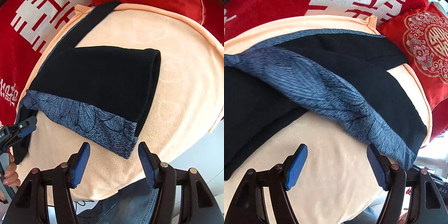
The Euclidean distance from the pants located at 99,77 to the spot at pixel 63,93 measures 3 in.
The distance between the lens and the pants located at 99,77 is 6 in.
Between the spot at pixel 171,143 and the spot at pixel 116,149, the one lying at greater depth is the spot at pixel 116,149.
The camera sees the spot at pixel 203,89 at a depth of 4 in.
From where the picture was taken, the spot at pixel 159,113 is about 5 in away.
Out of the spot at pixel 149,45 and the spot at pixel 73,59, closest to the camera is the spot at pixel 149,45.
